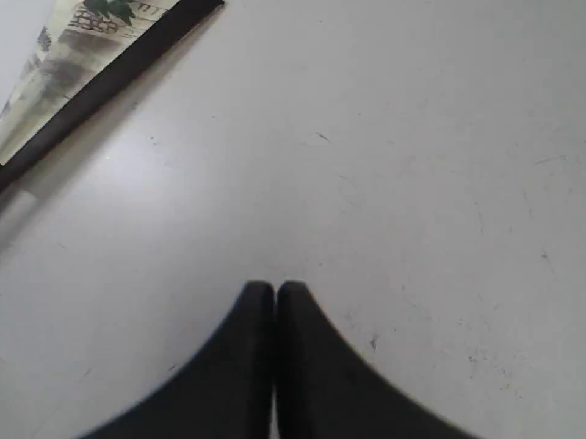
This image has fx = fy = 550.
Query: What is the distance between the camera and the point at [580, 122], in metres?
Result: 0.319 m.
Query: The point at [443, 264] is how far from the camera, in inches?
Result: 12.1 in.
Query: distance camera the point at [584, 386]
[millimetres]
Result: 273 mm.
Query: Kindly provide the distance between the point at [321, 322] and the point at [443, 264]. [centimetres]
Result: 22.4 cm.
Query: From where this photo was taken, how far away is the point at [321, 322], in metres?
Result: 0.096 m.
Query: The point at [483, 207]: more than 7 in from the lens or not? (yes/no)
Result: Yes.
